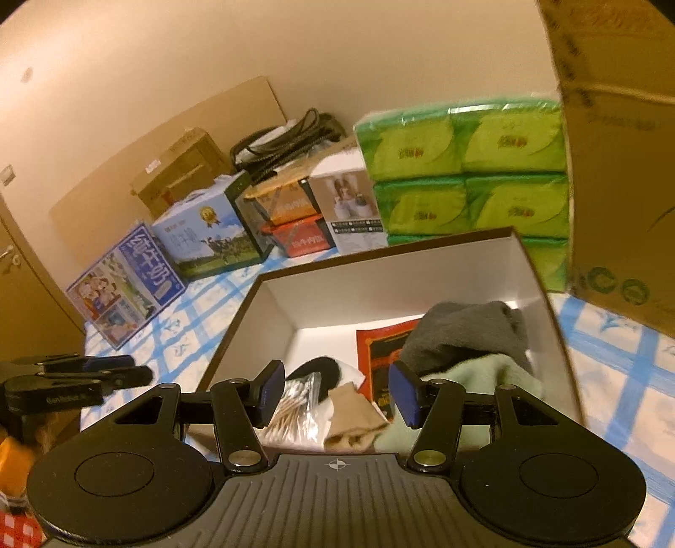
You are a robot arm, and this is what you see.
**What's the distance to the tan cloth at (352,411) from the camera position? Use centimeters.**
Around 34 centimeters.

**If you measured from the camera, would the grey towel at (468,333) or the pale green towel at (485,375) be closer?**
The pale green towel.

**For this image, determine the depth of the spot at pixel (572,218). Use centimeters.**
29 centimeters, roughly.

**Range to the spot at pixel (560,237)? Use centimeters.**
Depth: 31 centimeters.

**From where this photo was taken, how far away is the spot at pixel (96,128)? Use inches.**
It's 41 inches away.

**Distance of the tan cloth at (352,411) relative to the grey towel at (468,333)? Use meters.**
The distance is about 0.16 meters.

